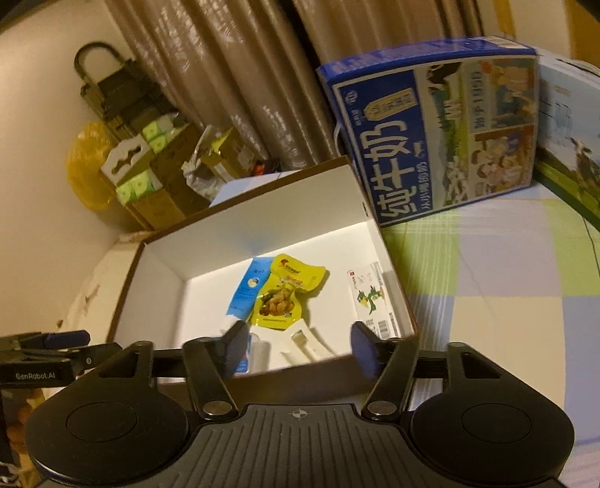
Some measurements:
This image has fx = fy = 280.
<question>Need depth of the spot at pixel (216, 342) from the camera.</question>
<answer>Depth: 4.2 inches.</answer>
<question>What depth would a depth sensor at the camera report for the spot at pixel (285, 164)?</question>
<answer>The depth is 69.7 inches.</answer>
<question>Is the spot at pixel (230, 370) farther from the camera than the spot at pixel (461, 110), or is it the other way around?</question>
<answer>The farther one is the spot at pixel (461, 110).</answer>
